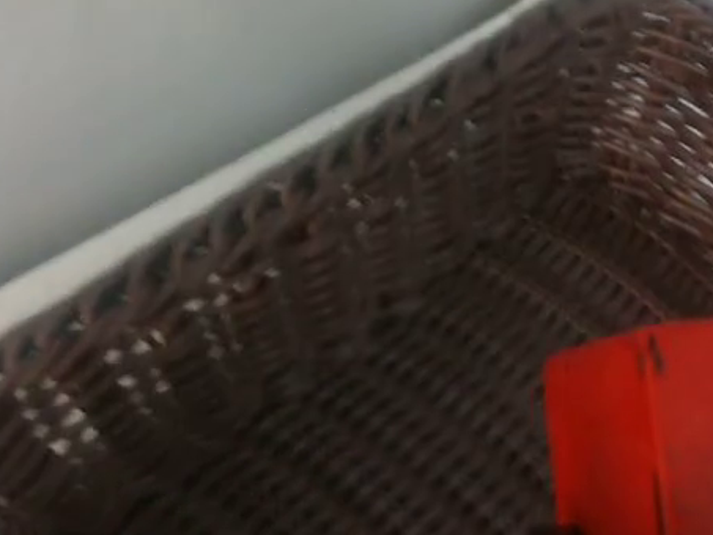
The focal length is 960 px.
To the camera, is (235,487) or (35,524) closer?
(35,524)

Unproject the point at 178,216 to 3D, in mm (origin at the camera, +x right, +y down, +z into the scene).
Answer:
(-58, -17, 323)

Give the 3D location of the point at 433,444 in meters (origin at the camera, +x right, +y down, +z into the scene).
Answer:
(0.022, 0.052, 0.279)

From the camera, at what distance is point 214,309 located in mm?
246

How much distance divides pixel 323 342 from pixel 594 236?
0.344 ft

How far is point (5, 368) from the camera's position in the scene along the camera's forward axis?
216 millimetres

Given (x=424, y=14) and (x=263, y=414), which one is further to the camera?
(x=424, y=14)

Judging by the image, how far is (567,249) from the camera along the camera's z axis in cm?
32.2

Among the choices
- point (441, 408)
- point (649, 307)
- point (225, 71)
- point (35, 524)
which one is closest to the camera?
point (35, 524)

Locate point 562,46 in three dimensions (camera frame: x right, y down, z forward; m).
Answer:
(0.063, -0.068, 0.299)

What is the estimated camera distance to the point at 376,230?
275 mm

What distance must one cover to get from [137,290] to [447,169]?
0.337ft

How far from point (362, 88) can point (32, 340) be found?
0.229 metres

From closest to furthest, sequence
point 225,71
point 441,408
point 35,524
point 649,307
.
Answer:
point 35,524, point 441,408, point 649,307, point 225,71

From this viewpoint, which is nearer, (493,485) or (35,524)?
(35,524)

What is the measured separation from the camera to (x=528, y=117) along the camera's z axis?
12.00 inches

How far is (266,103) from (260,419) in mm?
146

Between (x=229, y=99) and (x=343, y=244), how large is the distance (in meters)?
0.114

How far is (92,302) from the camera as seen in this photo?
0.225 meters

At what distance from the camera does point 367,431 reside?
0.279 meters

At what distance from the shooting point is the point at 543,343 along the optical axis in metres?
0.302

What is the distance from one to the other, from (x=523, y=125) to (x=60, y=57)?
0.138 m

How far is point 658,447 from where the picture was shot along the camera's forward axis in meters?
0.083
